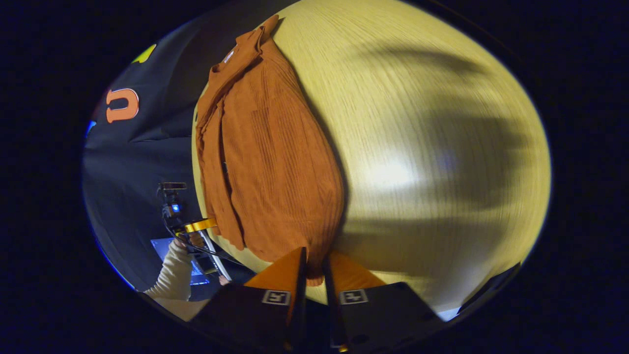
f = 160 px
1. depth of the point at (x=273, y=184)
16.6 cm.
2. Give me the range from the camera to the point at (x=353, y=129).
10.7 cm.
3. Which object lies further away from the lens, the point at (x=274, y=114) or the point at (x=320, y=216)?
The point at (x=274, y=114).
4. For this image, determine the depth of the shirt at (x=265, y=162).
16.8 cm.
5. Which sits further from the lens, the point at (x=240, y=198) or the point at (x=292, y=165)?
The point at (x=240, y=198).
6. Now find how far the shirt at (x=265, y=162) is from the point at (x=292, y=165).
4.2 cm.
